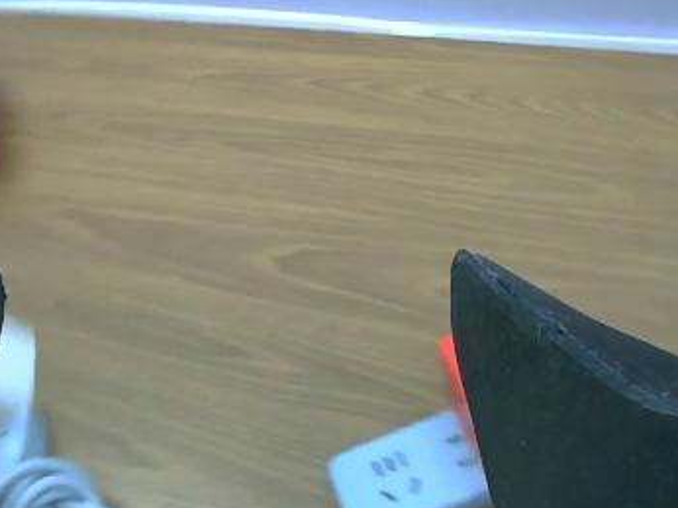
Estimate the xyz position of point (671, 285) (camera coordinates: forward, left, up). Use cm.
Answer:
(46.6, -18.7, -1.6)

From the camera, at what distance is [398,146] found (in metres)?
0.563

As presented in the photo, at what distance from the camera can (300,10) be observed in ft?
2.211

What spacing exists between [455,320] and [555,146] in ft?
1.374

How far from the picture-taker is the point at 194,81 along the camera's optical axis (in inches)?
25.37

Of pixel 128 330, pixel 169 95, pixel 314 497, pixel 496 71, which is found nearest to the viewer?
pixel 314 497

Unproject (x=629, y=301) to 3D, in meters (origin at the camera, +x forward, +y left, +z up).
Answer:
(0.464, -0.164, -0.025)

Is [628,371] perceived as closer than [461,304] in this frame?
Yes

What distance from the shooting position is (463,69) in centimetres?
59.8

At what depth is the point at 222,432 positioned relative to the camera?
45.3cm

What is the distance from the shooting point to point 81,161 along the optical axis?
60.8 centimetres

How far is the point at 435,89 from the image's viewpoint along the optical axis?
0.592m

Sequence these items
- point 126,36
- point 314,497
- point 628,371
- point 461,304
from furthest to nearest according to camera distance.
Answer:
point 126,36
point 314,497
point 461,304
point 628,371

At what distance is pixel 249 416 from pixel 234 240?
13.2 cm

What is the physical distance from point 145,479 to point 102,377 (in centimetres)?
7.6

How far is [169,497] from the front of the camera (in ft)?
1.427

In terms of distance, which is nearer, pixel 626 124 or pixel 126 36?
pixel 626 124

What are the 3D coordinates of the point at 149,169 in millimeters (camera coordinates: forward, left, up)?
(589, 147, 65)

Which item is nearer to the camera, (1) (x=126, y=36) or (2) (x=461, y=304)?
(2) (x=461, y=304)

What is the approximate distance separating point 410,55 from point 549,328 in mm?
536

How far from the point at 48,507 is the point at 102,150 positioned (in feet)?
0.994

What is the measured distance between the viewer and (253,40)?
0.664 metres

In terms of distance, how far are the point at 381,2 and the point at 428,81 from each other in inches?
3.75
